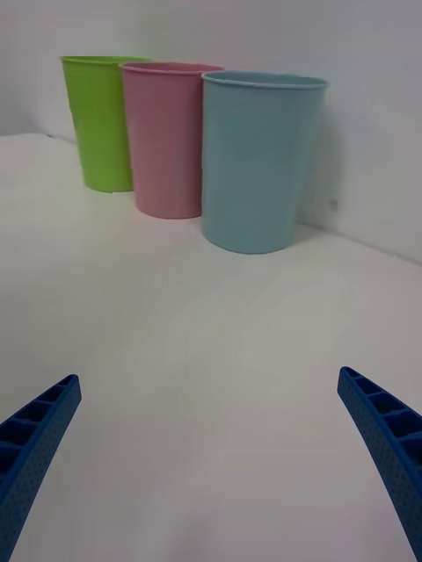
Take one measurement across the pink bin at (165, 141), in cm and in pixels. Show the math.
Actual size ~ 26.7 cm
Edge pixels: (171, 62), (171, 219)
Apparent size = 219 - 62 = 157 px
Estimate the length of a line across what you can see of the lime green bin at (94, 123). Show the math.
Actual size ~ 26.3 cm
Edge pixels: (105, 56), (105, 191)
Apparent size = 191 - 56 = 135 px
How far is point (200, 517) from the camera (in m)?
0.229
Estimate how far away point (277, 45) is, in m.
0.504
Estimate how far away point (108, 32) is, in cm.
68.8
